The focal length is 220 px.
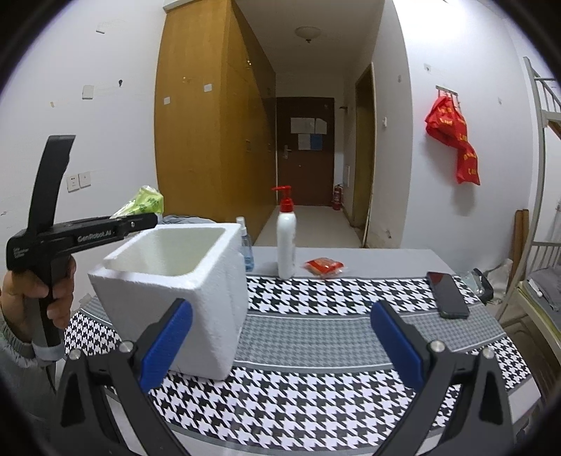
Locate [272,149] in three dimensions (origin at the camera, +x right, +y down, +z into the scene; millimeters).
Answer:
(-134, -1485, 3369)

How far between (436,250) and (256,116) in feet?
7.44

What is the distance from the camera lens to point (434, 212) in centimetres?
121.1

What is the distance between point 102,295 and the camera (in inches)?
7.52

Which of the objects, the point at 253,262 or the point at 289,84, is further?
the point at 289,84

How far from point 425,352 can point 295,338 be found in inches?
11.07

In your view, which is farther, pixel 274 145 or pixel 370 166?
pixel 274 145

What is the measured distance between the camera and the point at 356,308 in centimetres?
37.4

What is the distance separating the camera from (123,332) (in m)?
0.21

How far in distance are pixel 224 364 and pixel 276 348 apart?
0.09m

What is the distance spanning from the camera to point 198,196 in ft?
4.96

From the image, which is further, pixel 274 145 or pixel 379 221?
pixel 274 145

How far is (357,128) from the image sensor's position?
2407 millimetres

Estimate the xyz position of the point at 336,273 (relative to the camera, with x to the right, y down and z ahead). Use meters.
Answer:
(0.128, 0.081, 0.483)

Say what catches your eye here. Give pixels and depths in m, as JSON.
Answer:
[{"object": "red packet", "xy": [324, 265], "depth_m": 0.484}, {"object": "pump bottle", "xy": [286, 241], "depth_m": 0.439}, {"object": "houndstooth tablecloth", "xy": [315, 386], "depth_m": 0.232}]

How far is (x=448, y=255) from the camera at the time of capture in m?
1.31

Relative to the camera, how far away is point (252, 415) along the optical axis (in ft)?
0.63

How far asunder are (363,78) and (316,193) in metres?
2.35
